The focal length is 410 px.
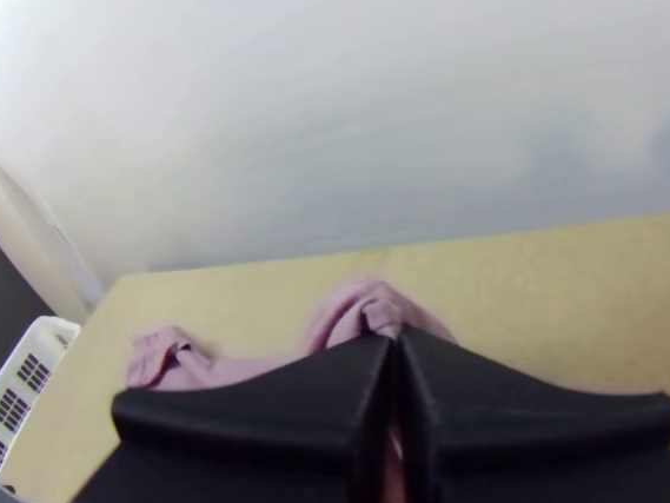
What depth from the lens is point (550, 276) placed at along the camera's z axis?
0.29 meters

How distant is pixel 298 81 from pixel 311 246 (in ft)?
0.81

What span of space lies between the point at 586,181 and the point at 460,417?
0.42m

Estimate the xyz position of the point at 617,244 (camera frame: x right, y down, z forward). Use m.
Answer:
(0.230, -0.003, 0.274)

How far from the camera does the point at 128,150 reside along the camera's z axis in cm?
58.4

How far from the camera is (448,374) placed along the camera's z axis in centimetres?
6.2

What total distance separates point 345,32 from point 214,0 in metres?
0.16

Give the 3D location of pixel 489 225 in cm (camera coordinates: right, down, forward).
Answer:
(18.1, -3.0, 45.3)

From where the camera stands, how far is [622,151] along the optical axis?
0.33m

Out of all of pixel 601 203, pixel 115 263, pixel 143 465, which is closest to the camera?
pixel 143 465

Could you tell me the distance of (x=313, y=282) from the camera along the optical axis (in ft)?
1.43

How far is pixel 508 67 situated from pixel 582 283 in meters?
0.21

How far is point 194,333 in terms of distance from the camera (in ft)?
1.53

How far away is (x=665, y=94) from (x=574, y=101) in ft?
0.33

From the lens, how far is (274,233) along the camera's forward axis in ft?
1.96

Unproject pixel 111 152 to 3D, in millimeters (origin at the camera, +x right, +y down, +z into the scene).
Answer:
(-389, -160, 603)

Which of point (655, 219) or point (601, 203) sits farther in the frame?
point (601, 203)

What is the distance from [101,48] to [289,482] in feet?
2.03

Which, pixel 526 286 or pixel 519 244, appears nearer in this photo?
pixel 526 286

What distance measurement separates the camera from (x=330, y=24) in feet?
1.17

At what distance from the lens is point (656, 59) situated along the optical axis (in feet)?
0.83

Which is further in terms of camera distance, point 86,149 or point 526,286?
point 86,149

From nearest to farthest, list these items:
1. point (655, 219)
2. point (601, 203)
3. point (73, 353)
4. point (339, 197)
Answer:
point (655, 219)
point (601, 203)
point (339, 197)
point (73, 353)
